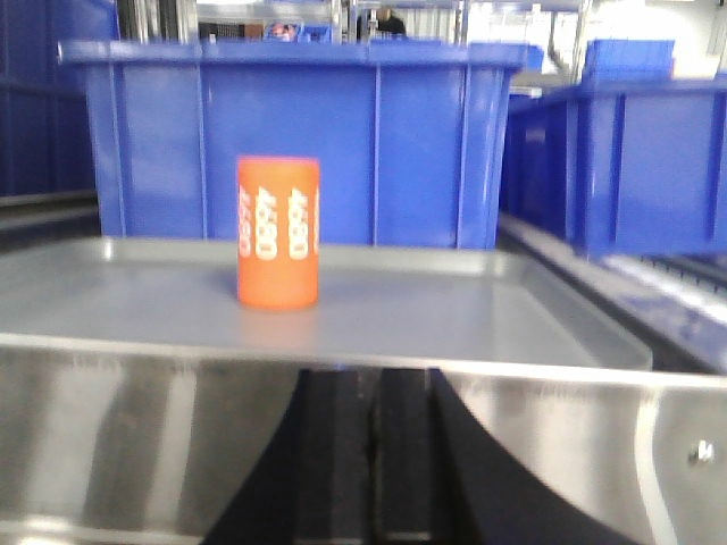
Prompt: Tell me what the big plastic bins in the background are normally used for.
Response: They are normally used for storing and carrying items.

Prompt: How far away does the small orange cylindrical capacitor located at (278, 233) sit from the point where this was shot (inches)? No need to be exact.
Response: approx. 12 in

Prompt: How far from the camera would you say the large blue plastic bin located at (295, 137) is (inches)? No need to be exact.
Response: approx. 17 in

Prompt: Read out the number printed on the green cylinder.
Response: The cylinder is orange, not green; it reads 0897.

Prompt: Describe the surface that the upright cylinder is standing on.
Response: A flat grey surface

